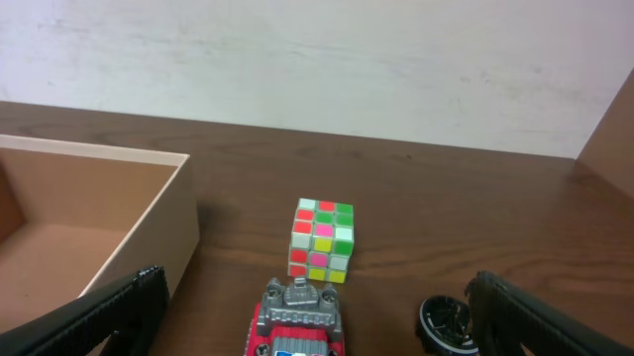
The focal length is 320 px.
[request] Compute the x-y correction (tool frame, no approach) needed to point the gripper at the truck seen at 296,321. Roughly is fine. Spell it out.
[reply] left eleven millimetres, down ninety-six millimetres
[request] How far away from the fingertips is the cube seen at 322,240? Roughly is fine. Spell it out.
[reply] one hundred ninety-one millimetres
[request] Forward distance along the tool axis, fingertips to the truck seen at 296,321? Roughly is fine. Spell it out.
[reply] seventy-three millimetres
